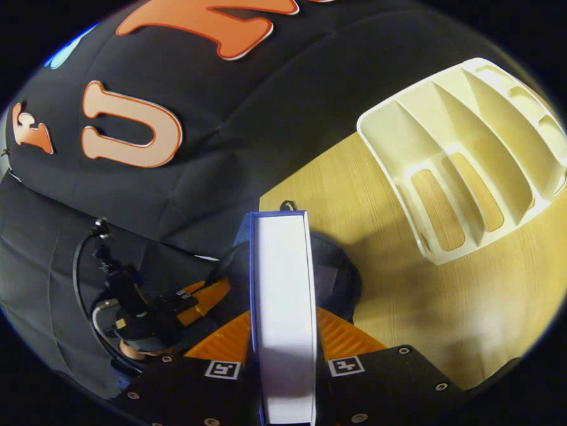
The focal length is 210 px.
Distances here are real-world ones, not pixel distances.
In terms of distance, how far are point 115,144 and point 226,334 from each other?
55.3 cm

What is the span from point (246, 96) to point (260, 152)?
200 millimetres

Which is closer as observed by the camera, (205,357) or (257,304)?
(205,357)

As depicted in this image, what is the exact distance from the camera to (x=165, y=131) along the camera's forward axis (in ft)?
1.22

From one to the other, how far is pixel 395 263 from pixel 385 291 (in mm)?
67

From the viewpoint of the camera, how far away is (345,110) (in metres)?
0.42

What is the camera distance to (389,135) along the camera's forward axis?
28.9cm

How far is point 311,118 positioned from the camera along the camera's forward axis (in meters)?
0.44

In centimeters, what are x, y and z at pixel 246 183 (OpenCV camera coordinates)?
(-12.0, -10.9, 64.8)

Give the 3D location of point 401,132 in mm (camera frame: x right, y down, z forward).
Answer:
(201, -156, 281)

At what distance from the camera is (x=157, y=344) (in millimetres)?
139

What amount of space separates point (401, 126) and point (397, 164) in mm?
94

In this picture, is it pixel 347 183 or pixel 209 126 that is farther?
pixel 347 183

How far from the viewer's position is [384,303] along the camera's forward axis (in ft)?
1.09

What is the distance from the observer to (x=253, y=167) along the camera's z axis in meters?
0.58

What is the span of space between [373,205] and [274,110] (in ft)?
1.05

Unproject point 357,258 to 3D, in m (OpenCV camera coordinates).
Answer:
(0.162, 0.112, 0.417)

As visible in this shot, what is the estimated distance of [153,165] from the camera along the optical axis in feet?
1.54

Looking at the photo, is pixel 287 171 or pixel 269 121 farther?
pixel 287 171

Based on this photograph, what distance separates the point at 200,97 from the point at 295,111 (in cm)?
20.8

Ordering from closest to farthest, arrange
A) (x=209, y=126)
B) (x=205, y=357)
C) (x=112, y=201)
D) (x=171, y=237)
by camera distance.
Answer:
(x=205, y=357) < (x=209, y=126) < (x=112, y=201) < (x=171, y=237)

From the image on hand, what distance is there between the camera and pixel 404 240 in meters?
0.35

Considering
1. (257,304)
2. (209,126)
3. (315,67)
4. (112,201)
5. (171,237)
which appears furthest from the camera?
(171,237)
